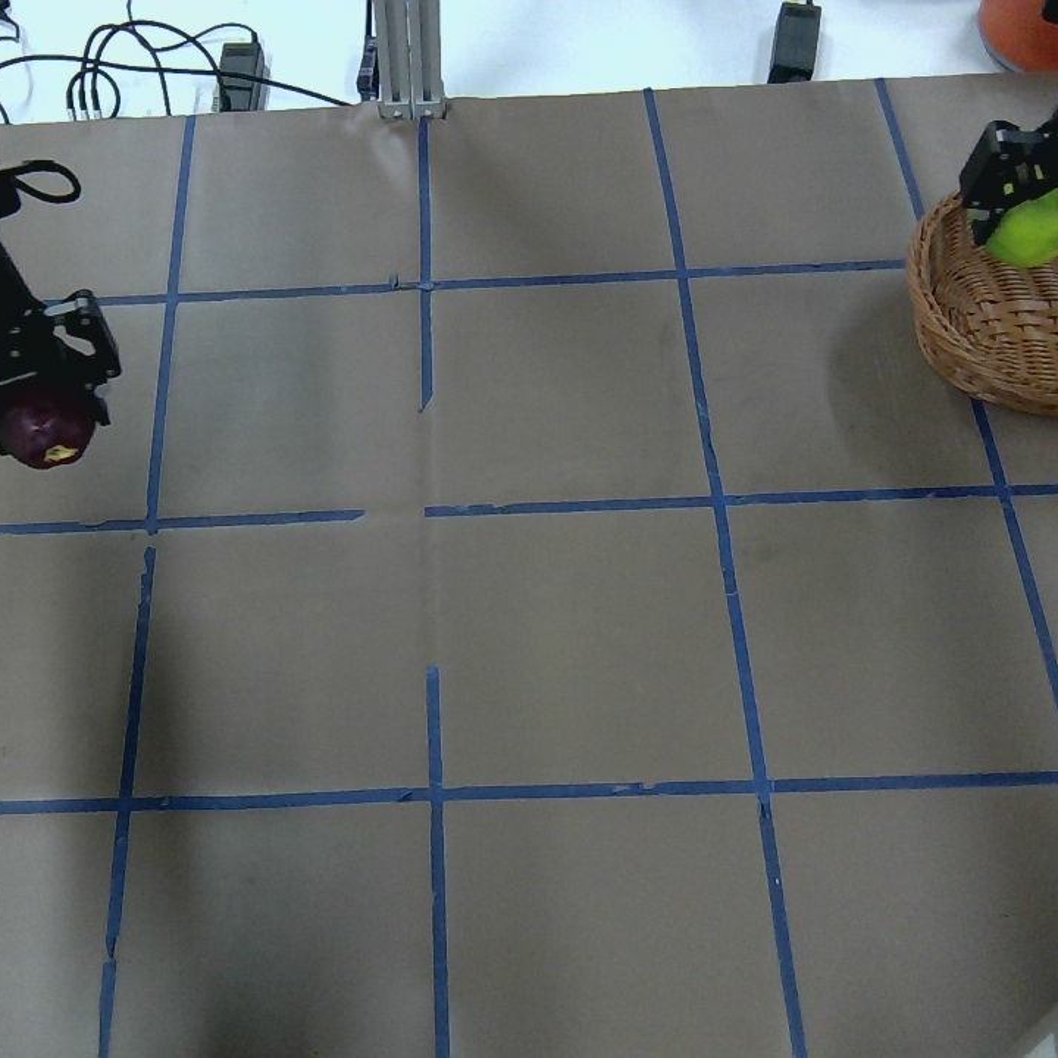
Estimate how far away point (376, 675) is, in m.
0.828
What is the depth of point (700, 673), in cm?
81.3
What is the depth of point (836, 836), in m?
0.757
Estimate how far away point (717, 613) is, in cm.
83.3
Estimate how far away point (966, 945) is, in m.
0.724
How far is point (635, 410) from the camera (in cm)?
91.3
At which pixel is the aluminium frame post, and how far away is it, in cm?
(407, 33), 97.2 cm
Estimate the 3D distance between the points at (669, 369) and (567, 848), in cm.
43.4
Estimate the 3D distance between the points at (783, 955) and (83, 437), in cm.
61.4
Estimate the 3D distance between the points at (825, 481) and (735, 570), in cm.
11.7
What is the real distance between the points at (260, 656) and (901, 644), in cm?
51.2
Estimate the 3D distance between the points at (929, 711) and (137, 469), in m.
0.684
